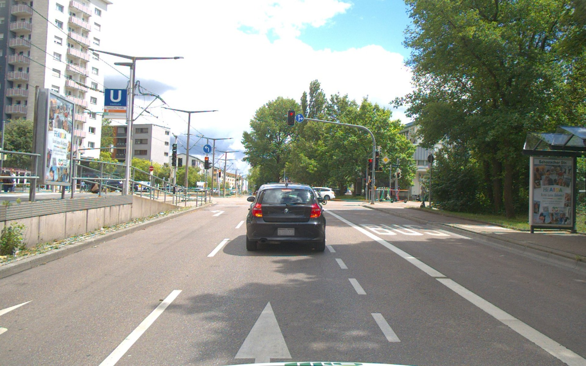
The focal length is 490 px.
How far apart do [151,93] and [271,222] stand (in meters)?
24.7

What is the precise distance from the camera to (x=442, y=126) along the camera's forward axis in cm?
2042

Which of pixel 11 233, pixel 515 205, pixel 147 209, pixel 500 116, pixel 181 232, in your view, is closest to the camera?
pixel 11 233

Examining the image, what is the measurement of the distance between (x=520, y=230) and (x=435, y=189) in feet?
42.4

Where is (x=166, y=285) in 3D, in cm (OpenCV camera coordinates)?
(-189, 144, 709)

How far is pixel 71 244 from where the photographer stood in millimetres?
10157

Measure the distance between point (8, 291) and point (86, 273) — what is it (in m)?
1.30

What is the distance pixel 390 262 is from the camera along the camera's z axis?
935 centimetres

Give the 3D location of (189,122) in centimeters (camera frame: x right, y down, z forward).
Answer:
(-1283, -647, 5813)

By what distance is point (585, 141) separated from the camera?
12.0 m

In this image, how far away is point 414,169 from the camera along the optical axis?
62.7m

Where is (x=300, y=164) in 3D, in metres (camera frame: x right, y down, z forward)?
(0.45, -2.16, 74.02)

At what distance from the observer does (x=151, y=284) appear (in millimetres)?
7153

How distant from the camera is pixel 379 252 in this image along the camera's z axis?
10.6m

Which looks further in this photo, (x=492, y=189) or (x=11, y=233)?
(x=492, y=189)

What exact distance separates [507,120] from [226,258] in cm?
1342

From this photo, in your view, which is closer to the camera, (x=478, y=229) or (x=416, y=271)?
(x=416, y=271)

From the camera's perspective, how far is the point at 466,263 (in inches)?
367

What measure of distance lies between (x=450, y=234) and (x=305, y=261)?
7.12m

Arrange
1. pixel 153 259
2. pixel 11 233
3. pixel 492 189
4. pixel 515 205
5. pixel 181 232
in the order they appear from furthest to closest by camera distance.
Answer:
pixel 492 189 > pixel 515 205 > pixel 181 232 > pixel 153 259 > pixel 11 233

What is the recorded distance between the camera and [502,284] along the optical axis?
7.46 metres

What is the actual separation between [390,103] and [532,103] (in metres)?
5.82

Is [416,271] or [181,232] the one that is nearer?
[416,271]
